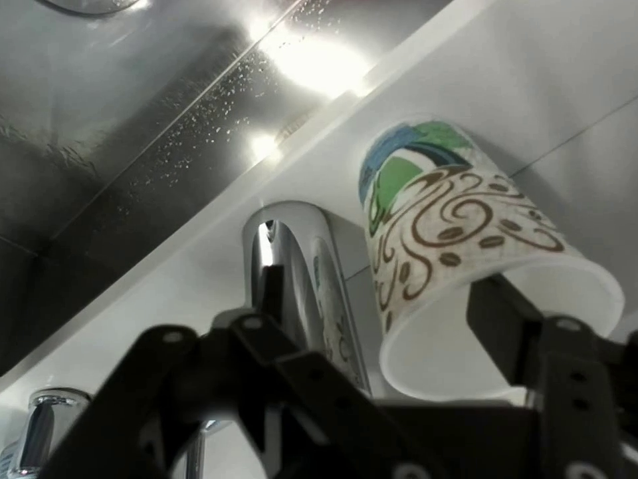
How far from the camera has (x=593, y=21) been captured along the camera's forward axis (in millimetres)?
225

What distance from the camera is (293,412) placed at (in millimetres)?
90

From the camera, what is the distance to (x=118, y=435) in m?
0.08

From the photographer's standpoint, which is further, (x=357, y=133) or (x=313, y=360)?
(x=357, y=133)

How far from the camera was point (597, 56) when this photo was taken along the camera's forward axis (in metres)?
0.24

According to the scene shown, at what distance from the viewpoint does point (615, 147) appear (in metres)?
0.28

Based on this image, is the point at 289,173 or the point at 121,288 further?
the point at 121,288

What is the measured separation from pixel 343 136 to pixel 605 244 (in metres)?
0.19

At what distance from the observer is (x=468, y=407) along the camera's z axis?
9.7 centimetres

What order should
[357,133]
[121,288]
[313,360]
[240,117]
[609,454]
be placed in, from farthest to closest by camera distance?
[240,117] > [121,288] > [357,133] > [313,360] > [609,454]

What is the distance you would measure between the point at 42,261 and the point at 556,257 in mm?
474

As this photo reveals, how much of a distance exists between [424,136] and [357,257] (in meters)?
0.10

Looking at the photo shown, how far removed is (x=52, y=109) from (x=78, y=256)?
0.13m

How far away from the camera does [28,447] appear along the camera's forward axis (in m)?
0.34

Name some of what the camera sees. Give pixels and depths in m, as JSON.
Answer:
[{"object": "chrome tap", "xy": [308, 276], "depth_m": 0.241}, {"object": "patterned paper cup", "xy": [444, 230], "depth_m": 0.179}]

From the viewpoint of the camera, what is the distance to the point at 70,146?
1.389 ft

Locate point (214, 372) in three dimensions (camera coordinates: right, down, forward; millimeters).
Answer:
(-24, 31, 112)

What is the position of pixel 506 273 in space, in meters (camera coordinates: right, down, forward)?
(0.071, 0.013, 0.190)
